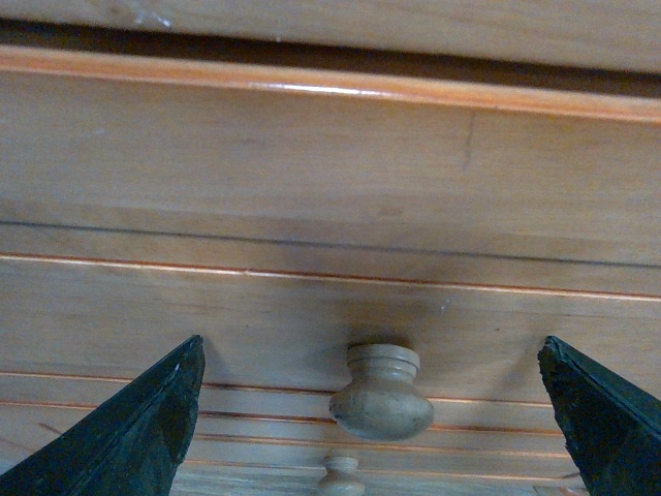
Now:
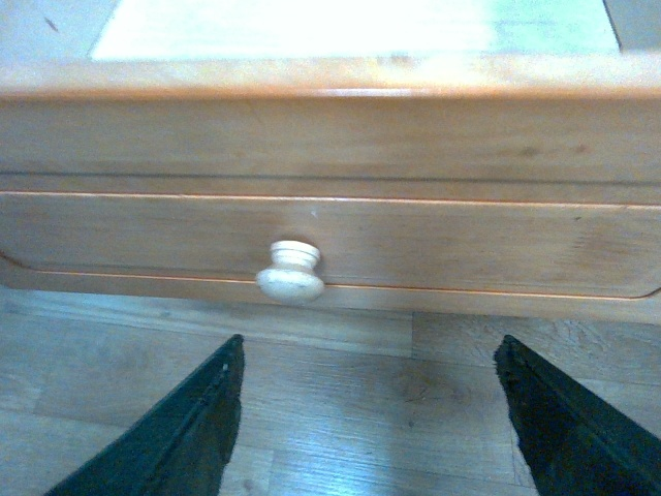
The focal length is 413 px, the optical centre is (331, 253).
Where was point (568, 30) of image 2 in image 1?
out of view
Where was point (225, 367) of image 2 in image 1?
on the gripper
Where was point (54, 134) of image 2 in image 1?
out of view
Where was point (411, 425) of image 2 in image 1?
out of view
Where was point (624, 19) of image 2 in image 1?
out of view
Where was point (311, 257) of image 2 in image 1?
moved
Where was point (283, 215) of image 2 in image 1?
moved
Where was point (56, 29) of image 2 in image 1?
out of view
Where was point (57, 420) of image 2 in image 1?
out of view
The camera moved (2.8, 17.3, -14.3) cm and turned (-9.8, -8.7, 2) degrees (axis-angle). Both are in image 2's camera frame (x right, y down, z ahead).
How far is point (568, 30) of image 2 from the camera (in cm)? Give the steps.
Match in image 1: out of view, so can't triangulate
Depth by eye: about 23.8 cm
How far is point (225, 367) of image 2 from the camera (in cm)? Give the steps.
Match in image 1: it moves with the camera, so can't triangulate
Depth by eye: about 8.7 cm
